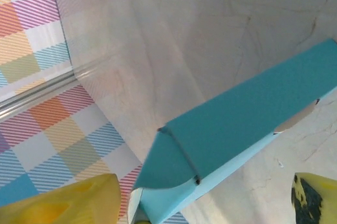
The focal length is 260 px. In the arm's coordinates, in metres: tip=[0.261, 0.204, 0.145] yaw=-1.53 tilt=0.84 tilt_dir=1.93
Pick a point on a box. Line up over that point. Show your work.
Box: pixel (256, 105)
Where the gripper would land: (331, 72)
Gap right in the picture: about -0.013 m
Gap up in the picture: about 0.000 m
Picture right, in the arm's axes = (cos(yaw), sin(yaw)) = (cos(-1.53), sin(-1.53)) = (0.041, -0.999)
Picture up, in the arm's axes = (-sin(yaw), cos(yaw)) = (0.999, 0.041)
Move = gap right * picture right + gap up * picture up = -0.013 * (0.041, -0.999) + 0.000 * (0.999, 0.041) = (-0.001, 0.013) m
New position = tip + move = (0.261, 0.204) + (-0.001, 0.013) = (0.260, 0.217) m
Length of the move = sqrt((-0.001)^2 + 0.013^2) = 0.013 m
Lined up to begin with (within 0.02 m)? 0.013 < 0.02, so yes
